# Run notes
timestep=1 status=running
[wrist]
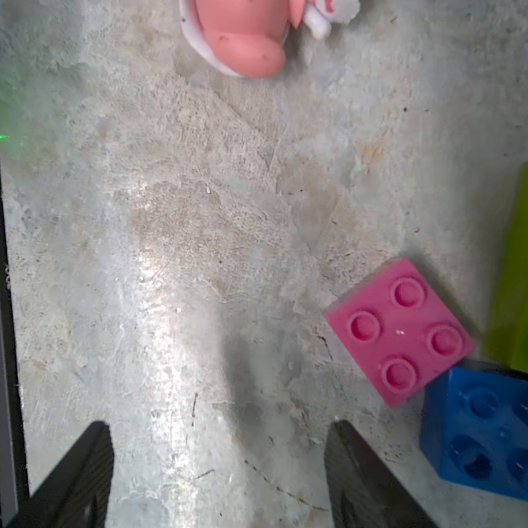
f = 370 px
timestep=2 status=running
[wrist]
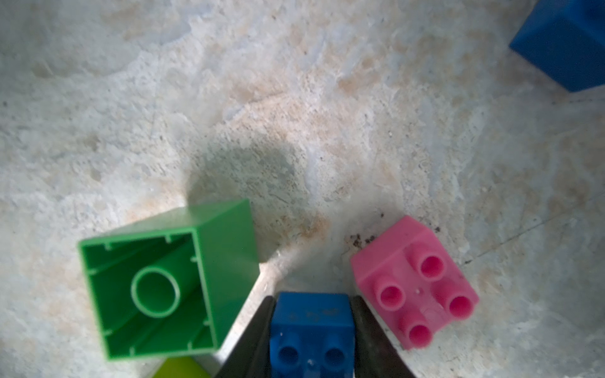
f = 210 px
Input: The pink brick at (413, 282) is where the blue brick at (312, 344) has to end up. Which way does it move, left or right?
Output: right
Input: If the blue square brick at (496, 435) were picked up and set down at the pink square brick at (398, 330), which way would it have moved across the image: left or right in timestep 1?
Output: left
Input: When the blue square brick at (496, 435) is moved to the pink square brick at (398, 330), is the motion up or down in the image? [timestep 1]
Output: up
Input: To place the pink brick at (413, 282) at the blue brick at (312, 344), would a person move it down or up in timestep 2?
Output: down
